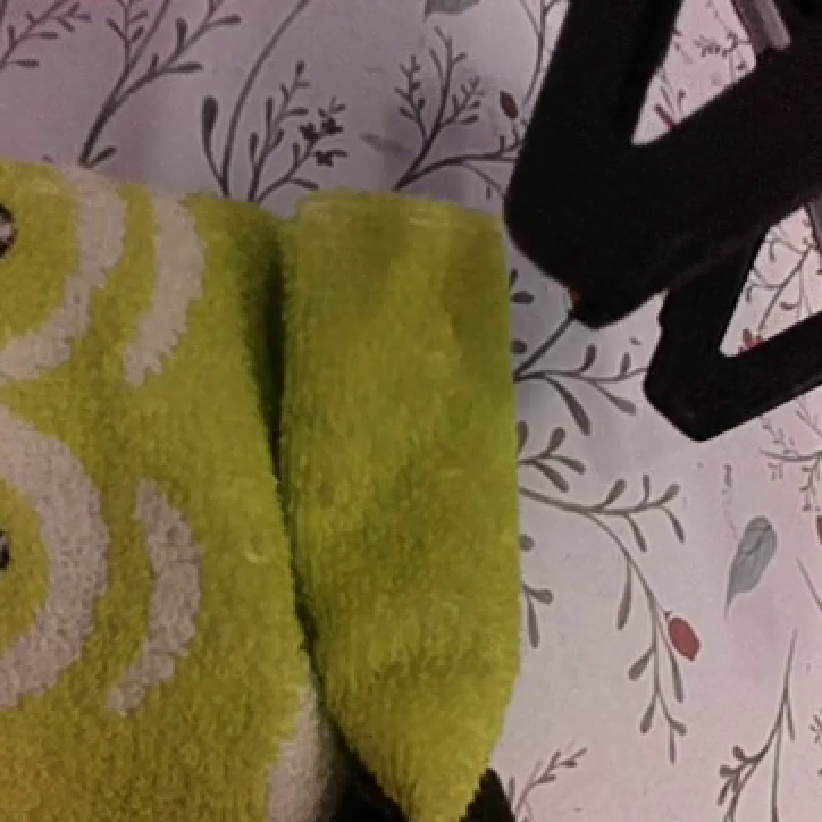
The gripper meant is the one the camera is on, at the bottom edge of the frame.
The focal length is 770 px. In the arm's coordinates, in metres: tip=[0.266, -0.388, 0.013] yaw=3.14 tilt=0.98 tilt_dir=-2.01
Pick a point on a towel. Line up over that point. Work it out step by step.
Towel: pixel (114, 487)
Spot straight below the gripper: (388, 793)
Gap right in the image ~ -0.046 m
Gap up in the image ~ 0.034 m
Image right, in the arm's axes = (cos(yaw), sin(yaw)) = (cos(3.14), sin(3.14)) = (-1.000, 0.002)
Image up, in the arm's axes = (-sin(yaw), cos(yaw)) = (-0.002, -1.000)
Move = gap right * image right + gap up * image up = -0.046 * (-1.000, 0.002) + 0.034 * (-0.002, -1.000) = (0.046, -0.034) m
Target = tip + move = (0.266, -0.388) + (0.046, -0.034) = (0.312, -0.422) m
Distance to move = sqrt(0.046**2 + (-0.034)**2) = 0.057 m
Lined up before moving (within 0.02 m)? 0.057 >= 0.02, so no
